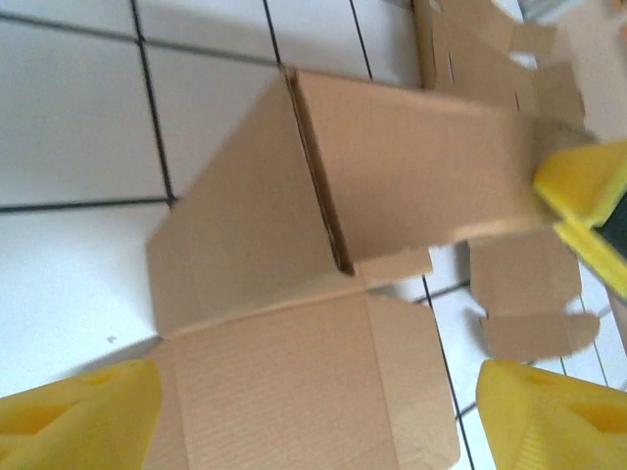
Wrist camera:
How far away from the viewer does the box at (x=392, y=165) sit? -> It's 10.6cm away.
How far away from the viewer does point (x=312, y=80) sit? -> It's 9.6cm away.
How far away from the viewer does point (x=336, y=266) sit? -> It's 8.7cm away.
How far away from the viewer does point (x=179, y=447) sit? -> It's 19.5cm away.
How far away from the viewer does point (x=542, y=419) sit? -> It's 6.9cm away.
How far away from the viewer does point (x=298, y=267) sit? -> It's 9.8cm away.
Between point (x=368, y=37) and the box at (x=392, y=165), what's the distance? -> Around 30.9cm, point to point.
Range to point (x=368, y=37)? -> Around 36.3cm.
